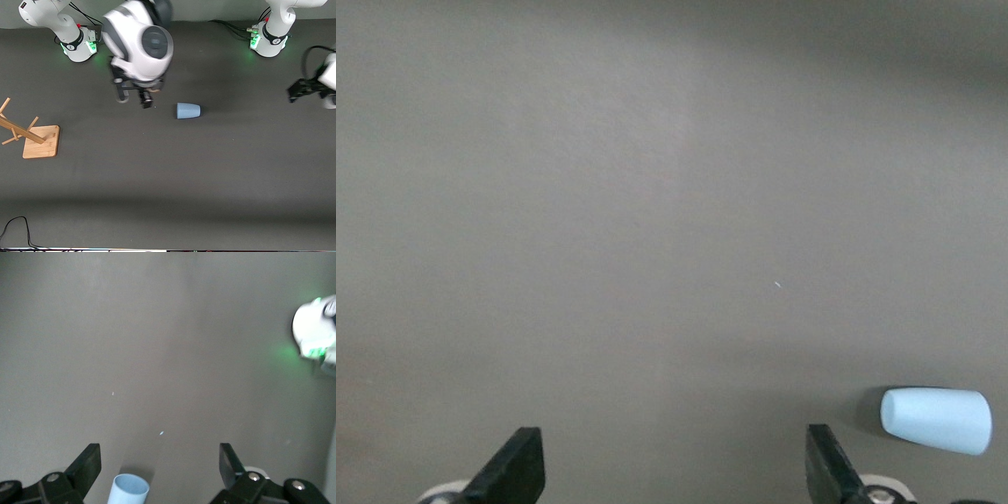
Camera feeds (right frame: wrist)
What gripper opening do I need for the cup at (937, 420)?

Just about 72 mm.

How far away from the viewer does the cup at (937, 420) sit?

526 mm or so.

